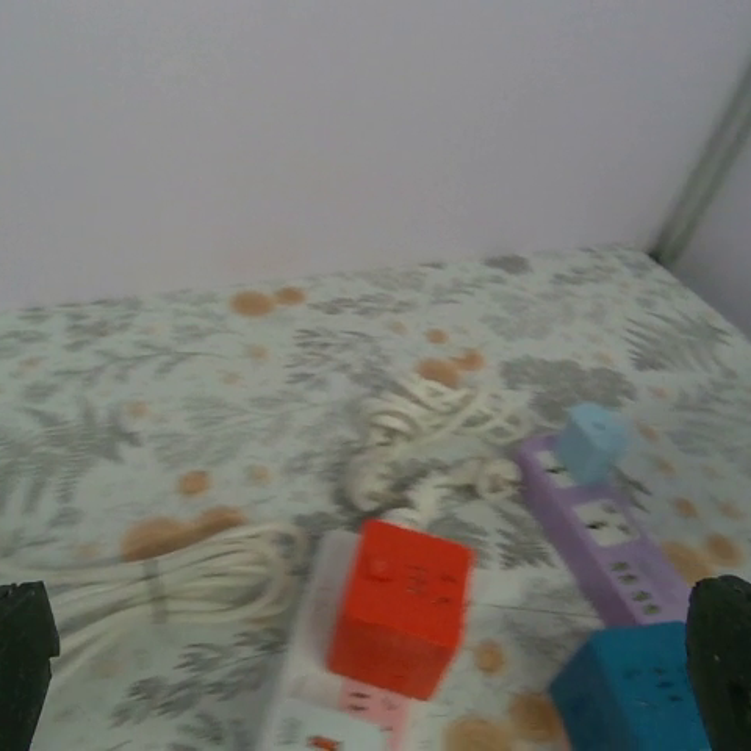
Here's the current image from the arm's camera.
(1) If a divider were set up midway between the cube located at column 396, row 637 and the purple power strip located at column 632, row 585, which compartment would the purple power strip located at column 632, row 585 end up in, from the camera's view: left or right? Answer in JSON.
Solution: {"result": "right"}
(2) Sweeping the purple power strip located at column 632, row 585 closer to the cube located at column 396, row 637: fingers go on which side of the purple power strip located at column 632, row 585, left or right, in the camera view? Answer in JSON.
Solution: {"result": "right"}
